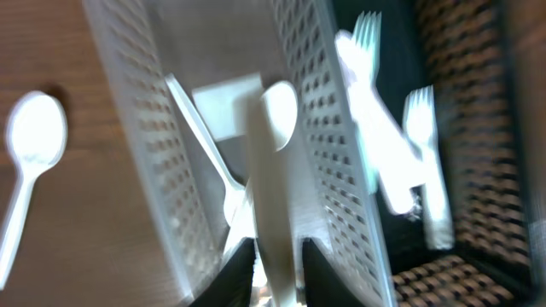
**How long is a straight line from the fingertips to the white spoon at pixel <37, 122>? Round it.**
Approximately 0.22 m

